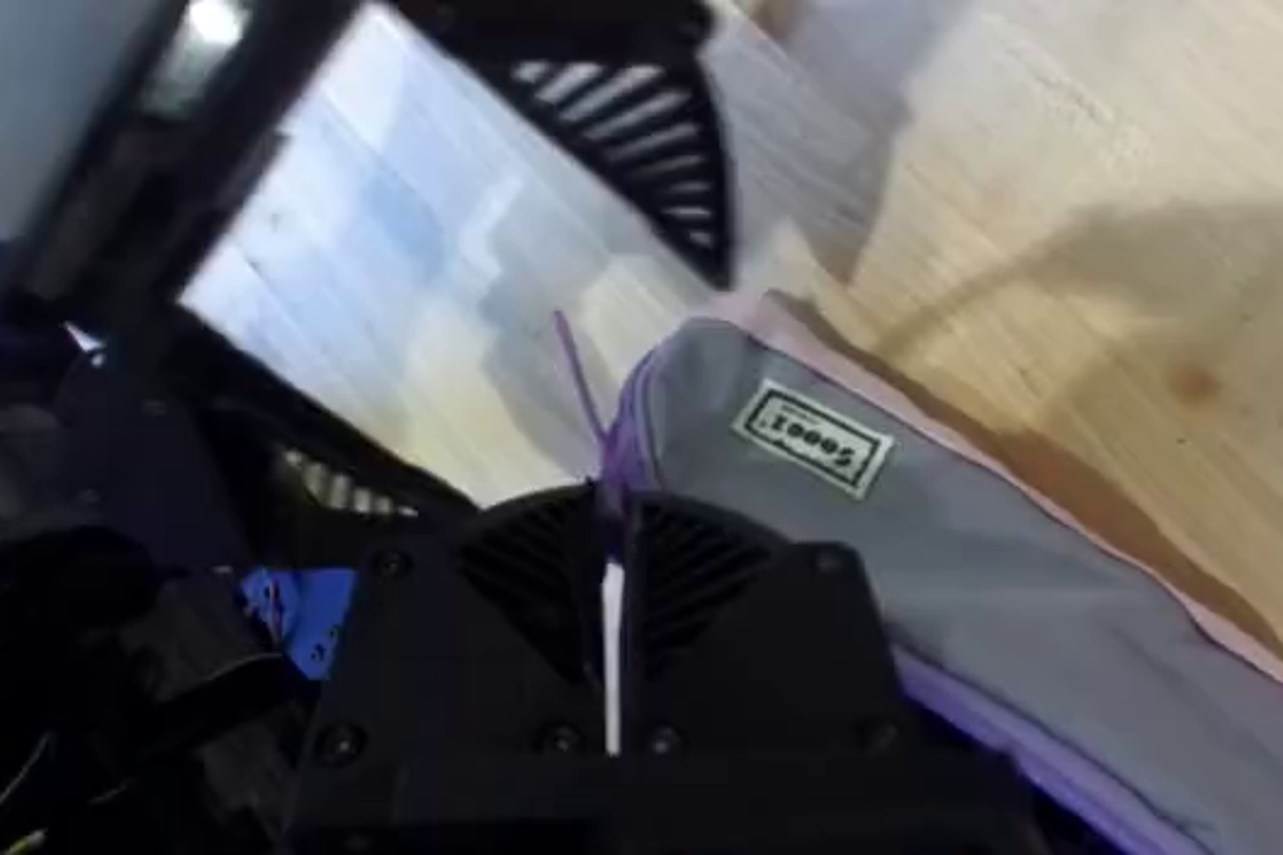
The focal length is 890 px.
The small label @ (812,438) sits 0.24 m from the camera.
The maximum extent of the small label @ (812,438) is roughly 0.04 m.
